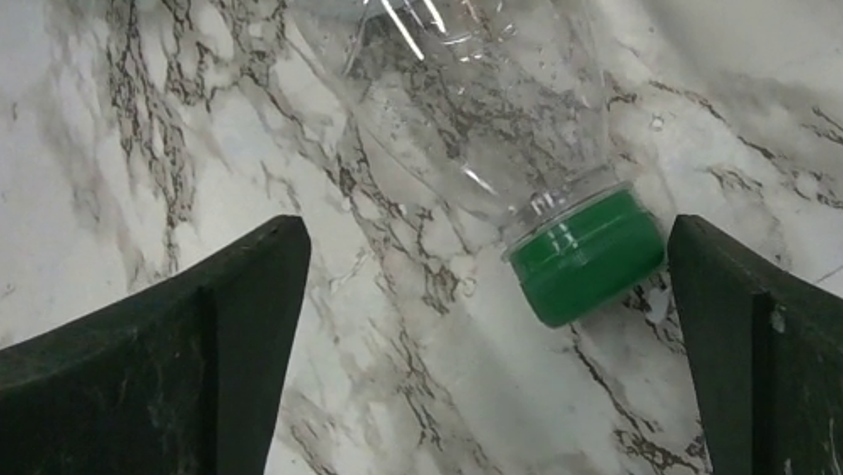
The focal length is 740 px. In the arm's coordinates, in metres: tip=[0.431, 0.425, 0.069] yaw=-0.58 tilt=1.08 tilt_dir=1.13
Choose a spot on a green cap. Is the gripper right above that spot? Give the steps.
Green cap: at (593, 252)
Going straight down, the gripper lands at: (537, 240)
Error right in the picture ≈ 0.022 m
Error up in the picture ≈ -0.005 m
Picture right, in the arm's axes = (cos(yaw), sin(yaw)) = (cos(-0.58), sin(-0.58)) = (0.836, -0.548)
Picture up, in the arm's axes = (-sin(yaw), cos(yaw)) = (0.548, 0.836)
Move = error right * picture right + error up * picture up = 0.022 * (0.836, -0.548) + (-0.005) * (0.548, 0.836) = (0.016, -0.016) m
New position = tip + move = (0.431, 0.425) + (0.016, -0.016) = (0.447, 0.409) m
Distance to move = sqrt(0.016^2 + (-0.016)^2) = 0.023 m
Lined up (within 0.02 m)? 0.023 >= 0.02, so no
